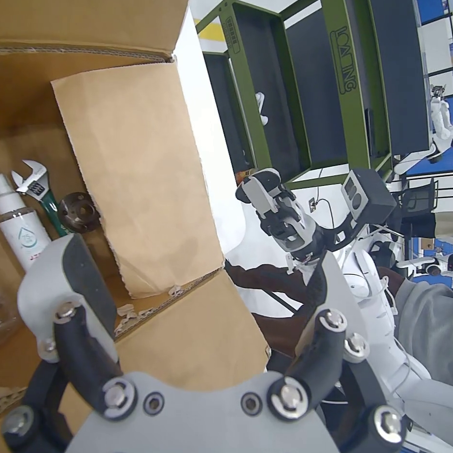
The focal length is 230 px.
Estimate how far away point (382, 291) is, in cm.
38.5
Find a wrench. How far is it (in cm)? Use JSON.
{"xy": [34, 180], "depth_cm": 27.8}
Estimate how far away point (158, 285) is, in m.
0.252
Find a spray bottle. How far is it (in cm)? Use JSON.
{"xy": [20, 225], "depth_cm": 24.8}
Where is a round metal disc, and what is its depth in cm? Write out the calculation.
Location: (77, 211)
Opposite edges: (68, 194), (87, 232)
Size in the image = sqrt((87 - 68)^2 + (232 - 194)^2) = 42 px
Physical size ≈ 5.5 cm
Distance from the camera = focal length * physical size / size in the image = 230 * 5.5 / 42 = 30.1 cm
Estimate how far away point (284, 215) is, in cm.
28.6
